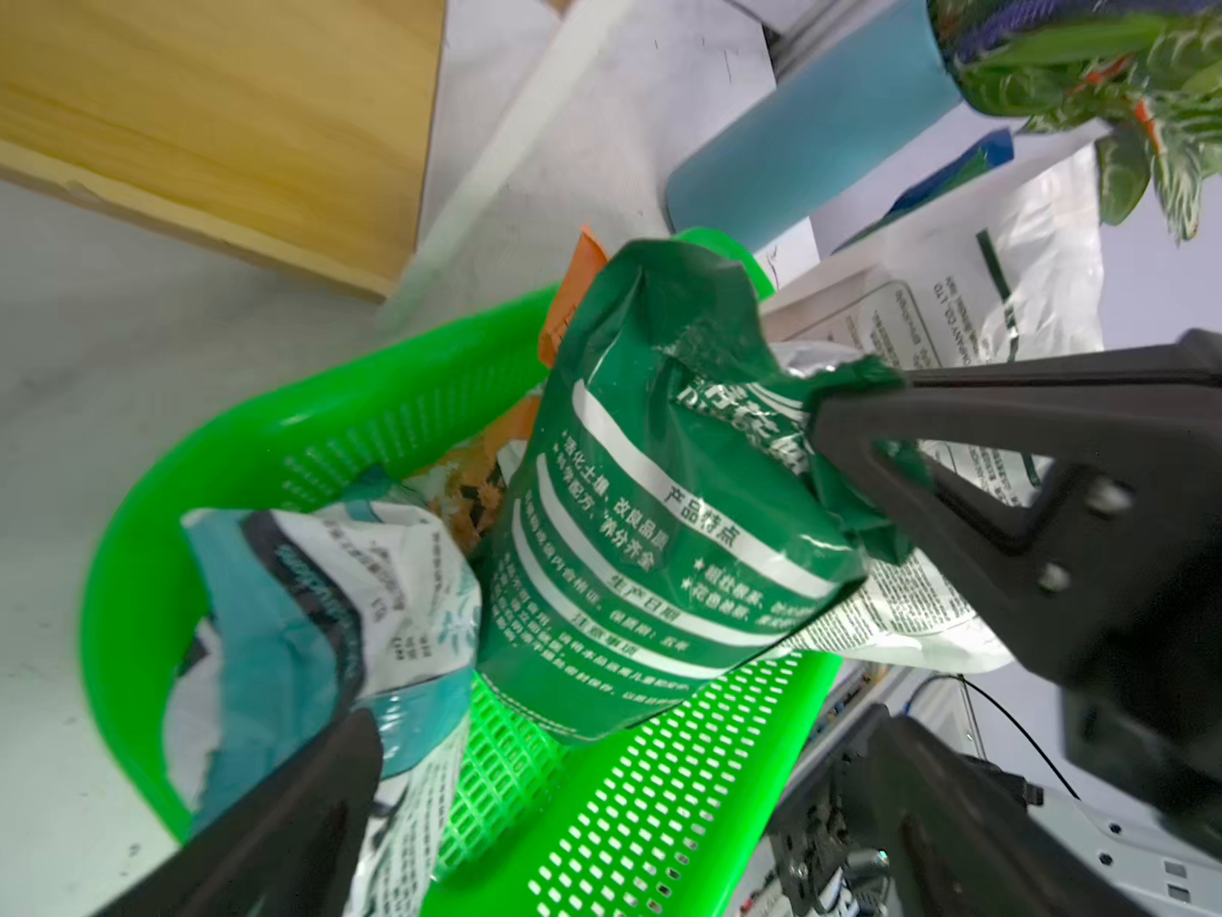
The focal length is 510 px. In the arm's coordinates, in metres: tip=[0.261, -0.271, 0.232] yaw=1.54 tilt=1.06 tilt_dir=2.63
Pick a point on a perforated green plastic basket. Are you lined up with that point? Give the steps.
Perforated green plastic basket: pixel (621, 826)
Spot straight below the gripper: (469, 726)
Gap right in the image ≈ 0.128 m
Gap up in the image ≈ -0.051 m
Image right, in the arm's axes = (cos(yaw), sin(yaw)) = (cos(1.54), sin(1.54)) = (0.031, 1.000)
Image up, in the arm's axes = (-sin(yaw), cos(yaw)) = (-1.000, 0.031)
Move = gap right × image right + gap up × image up = 0.128 × (0.031, 1.000) + (-0.051) × (-1.000, 0.031) = (0.055, 0.126) m
New position = tip + move = (0.261, -0.271) + (0.055, 0.126) = (0.316, -0.145) m
Distance to move = √(0.055² + 0.126²) = 0.137 m
Lined up (within 0.02 m)? 0.137 ≥ 0.02, so no
